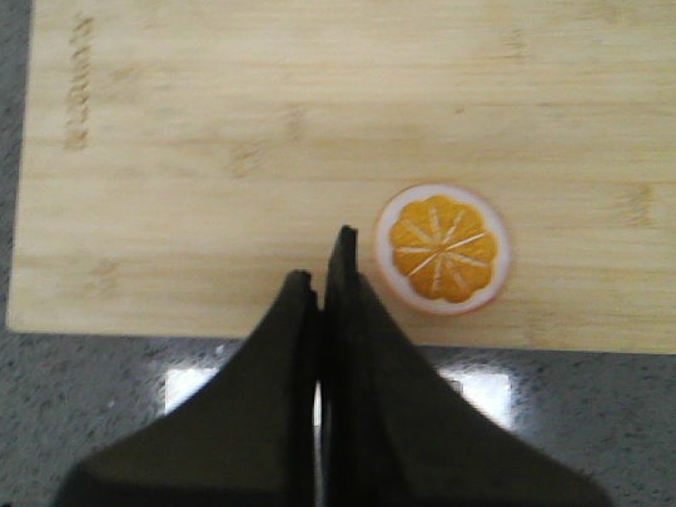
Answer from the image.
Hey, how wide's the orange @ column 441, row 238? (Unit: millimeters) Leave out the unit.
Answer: 57
